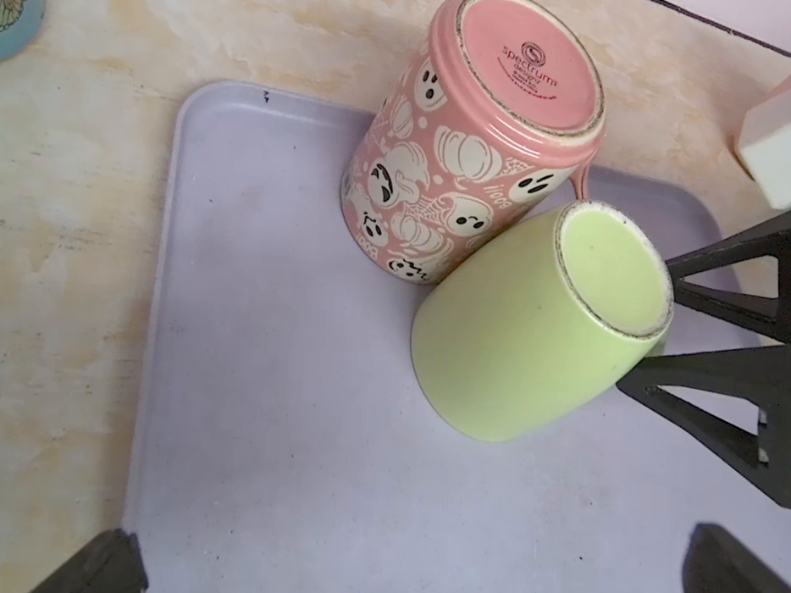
[request] What's the distance to the pale green ceramic mug from the camera position? Measure in centimetres. No need to be exact. Spell it out.
[reply] Twenty-two centimetres
[request] Sanity check: how long is the pale green ceramic mug really? Measure in centimetres. No need to be exact. Spell it out.
[reply] Twelve centimetres
[request] what depth is the lilac plastic tray at
Measure in centimetres. No need to be exact. Spell it out.
[reply] Twenty-two centimetres
